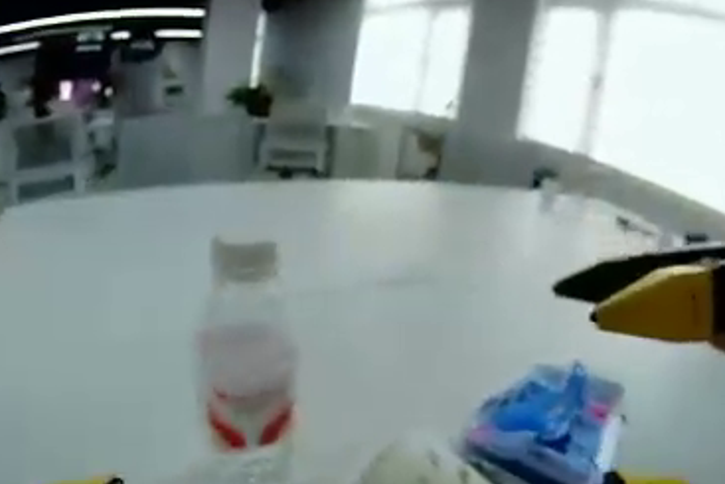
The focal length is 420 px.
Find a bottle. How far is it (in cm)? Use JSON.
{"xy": [245, 340], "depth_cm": 19.2}
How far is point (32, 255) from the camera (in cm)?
53.4
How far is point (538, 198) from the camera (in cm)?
141.6
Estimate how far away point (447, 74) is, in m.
3.10
